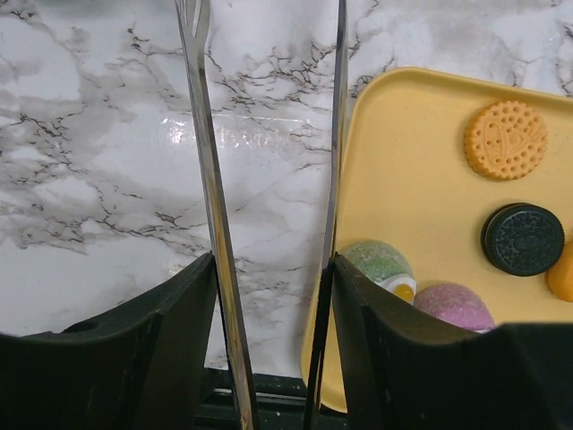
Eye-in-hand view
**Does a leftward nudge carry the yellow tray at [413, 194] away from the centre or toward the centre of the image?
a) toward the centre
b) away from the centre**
a

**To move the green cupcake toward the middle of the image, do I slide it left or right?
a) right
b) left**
b

